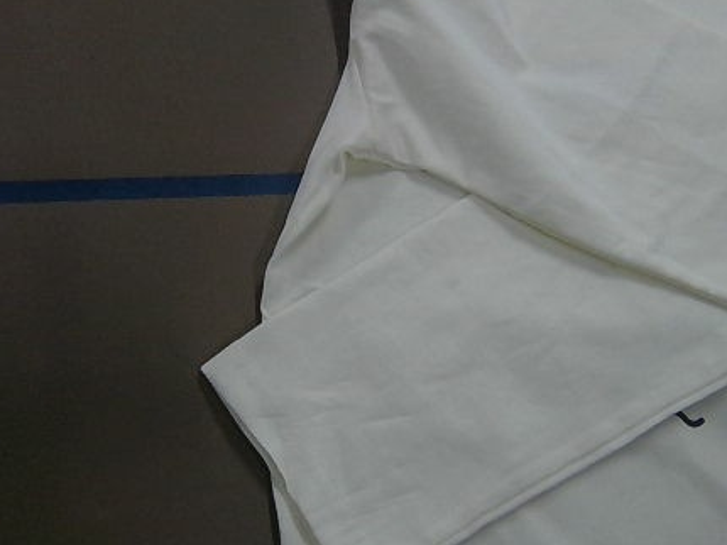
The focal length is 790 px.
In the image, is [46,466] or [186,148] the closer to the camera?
[46,466]

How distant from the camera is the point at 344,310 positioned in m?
0.339

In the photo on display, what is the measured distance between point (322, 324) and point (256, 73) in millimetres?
124

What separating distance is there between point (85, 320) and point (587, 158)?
0.237 metres

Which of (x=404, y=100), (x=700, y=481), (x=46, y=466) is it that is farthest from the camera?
(x=404, y=100)

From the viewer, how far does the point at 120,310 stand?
1.083 ft

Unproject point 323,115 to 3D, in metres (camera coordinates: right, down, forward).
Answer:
(-0.019, -0.073, 0.368)

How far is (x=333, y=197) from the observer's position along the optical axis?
35.4 cm

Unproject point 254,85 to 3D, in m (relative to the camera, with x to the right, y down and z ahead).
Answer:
(-0.051, -0.087, 0.368)

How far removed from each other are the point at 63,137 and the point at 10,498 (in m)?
0.154

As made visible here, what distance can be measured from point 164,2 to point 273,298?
0.154m

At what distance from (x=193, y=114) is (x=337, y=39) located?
0.259 feet

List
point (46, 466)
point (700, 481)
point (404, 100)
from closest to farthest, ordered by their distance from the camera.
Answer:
point (46, 466)
point (700, 481)
point (404, 100)

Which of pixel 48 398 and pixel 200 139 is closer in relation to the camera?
pixel 48 398

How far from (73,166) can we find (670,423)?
0.925 ft

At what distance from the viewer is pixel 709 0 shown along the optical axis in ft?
1.359

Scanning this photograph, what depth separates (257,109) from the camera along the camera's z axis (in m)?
0.365

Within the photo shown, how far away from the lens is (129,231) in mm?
340

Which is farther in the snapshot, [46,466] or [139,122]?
[139,122]

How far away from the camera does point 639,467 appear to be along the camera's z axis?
1.088 feet

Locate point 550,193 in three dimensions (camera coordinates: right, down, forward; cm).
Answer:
(8.5, -3.6, 36.1)

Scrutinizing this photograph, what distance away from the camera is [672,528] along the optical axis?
0.327 m

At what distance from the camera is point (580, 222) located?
1.172 ft
